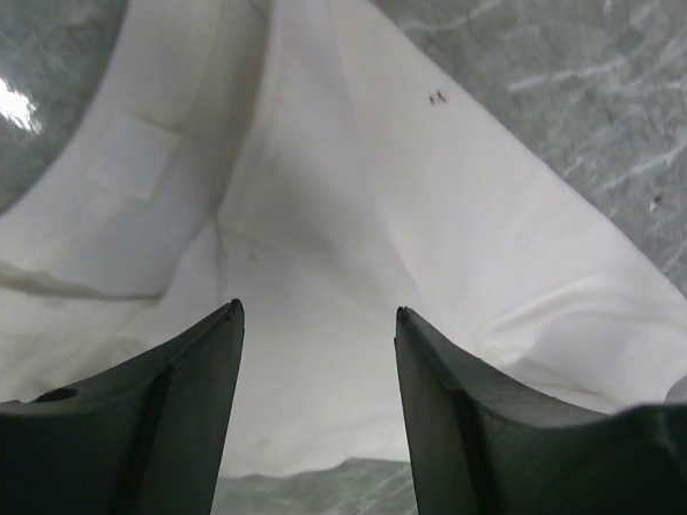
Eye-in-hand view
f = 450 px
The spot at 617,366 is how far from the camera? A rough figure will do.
Roughly 47 centimeters.
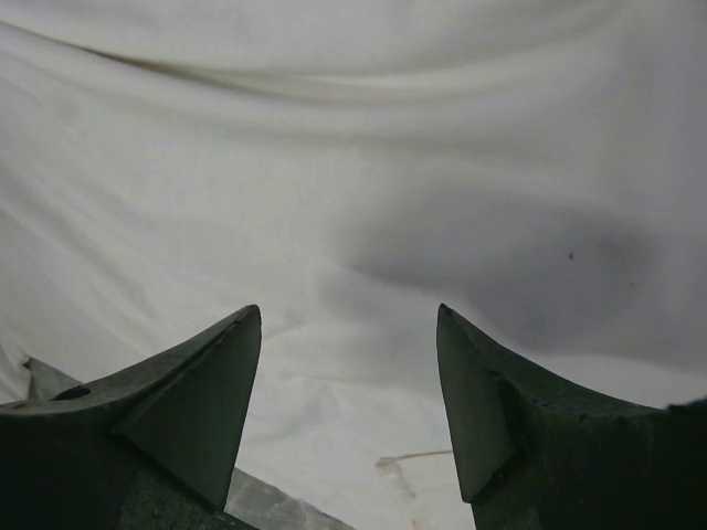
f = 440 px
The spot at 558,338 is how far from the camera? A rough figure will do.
Roughly 16 centimeters.
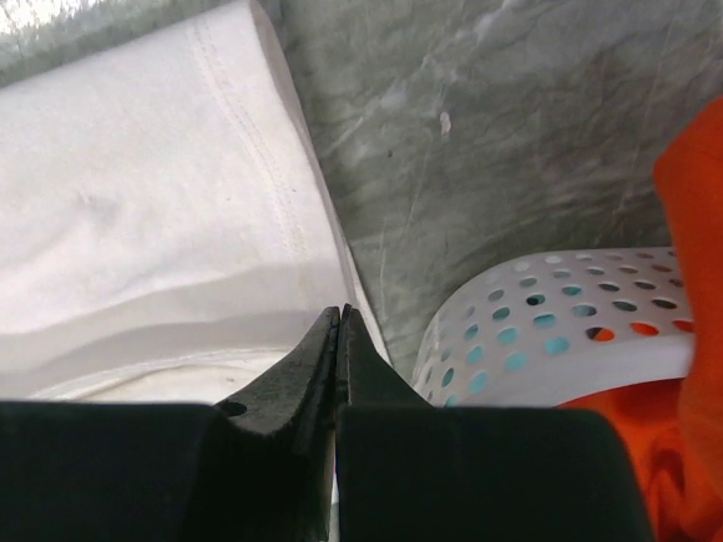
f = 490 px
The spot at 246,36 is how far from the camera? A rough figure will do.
Roughly 13 centimeters.
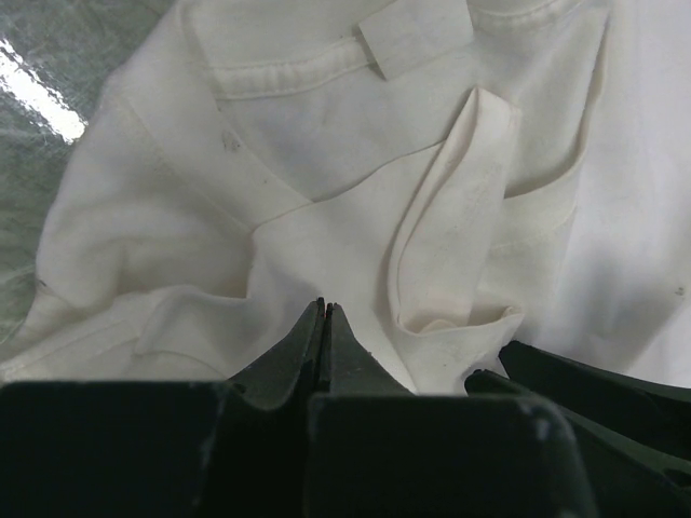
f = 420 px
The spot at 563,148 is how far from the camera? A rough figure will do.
Roughly 18 centimeters.
